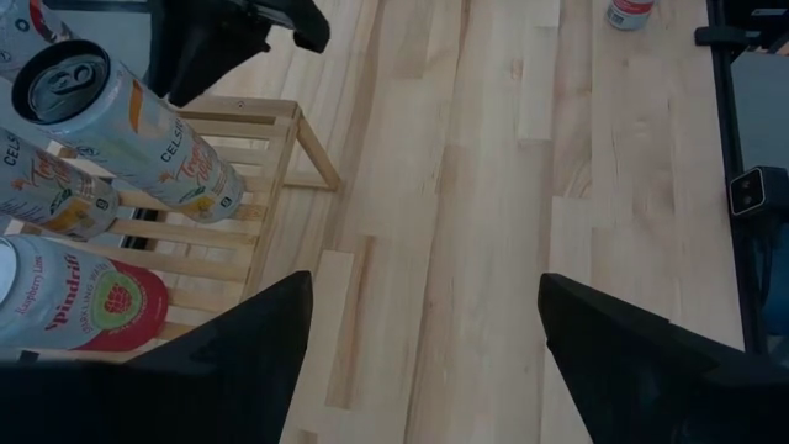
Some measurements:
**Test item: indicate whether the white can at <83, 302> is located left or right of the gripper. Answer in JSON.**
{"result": "left"}

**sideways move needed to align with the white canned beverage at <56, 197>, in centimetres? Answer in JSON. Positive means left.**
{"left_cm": 27.3}

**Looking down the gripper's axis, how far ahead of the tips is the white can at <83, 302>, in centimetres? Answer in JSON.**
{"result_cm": 11.9}

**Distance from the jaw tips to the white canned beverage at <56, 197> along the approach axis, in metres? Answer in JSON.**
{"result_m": 0.195}

